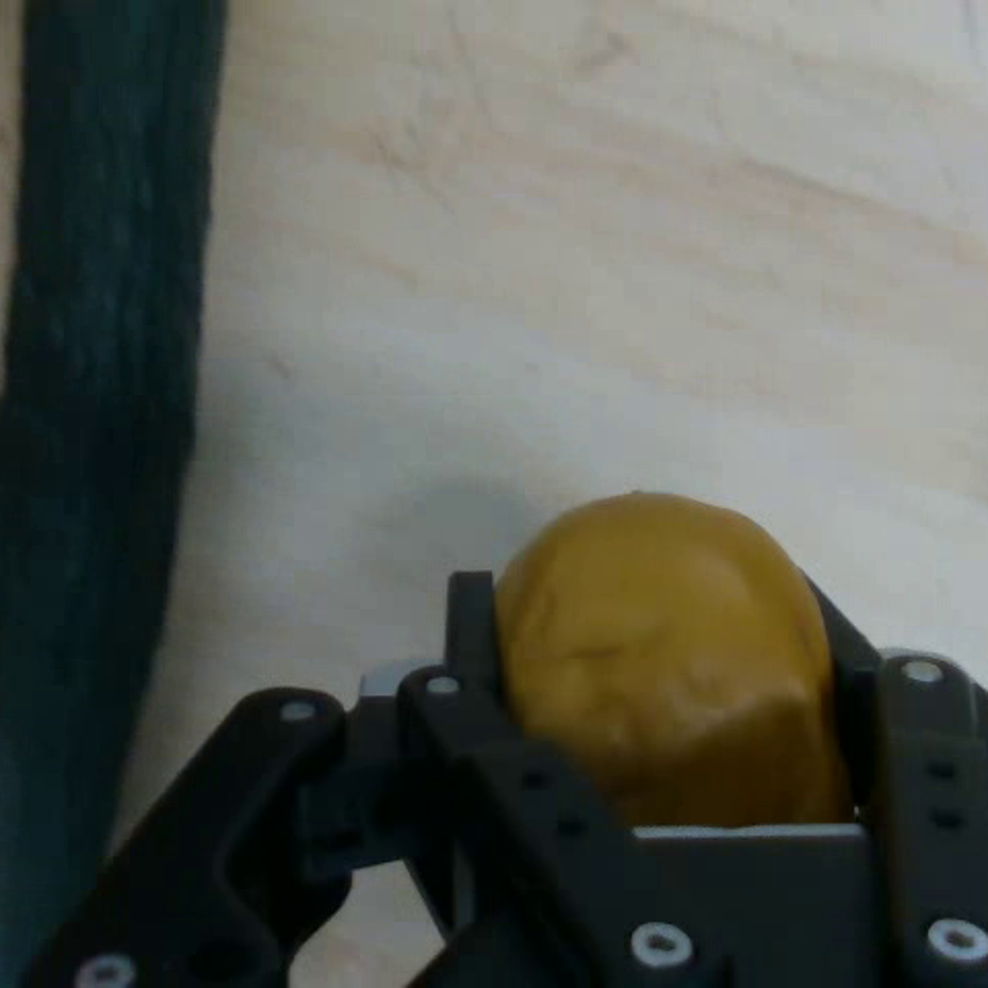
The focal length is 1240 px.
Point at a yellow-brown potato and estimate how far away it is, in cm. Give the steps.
Pixel: (657, 661)
Endpoints: (506, 688), (828, 644)
Size in the image = sqrt((828 - 506)**2 + (688 - 644)**2) = 325 px
Physical size ~ 4.1 cm
Depth = focal length * physical size / size in the image = 1240 * 4.1 / 325 = 15.6 cm
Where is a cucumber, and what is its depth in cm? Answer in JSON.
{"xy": [97, 472], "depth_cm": 21.4}
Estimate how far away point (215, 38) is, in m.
0.226
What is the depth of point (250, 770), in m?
0.130
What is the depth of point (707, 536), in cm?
16.3
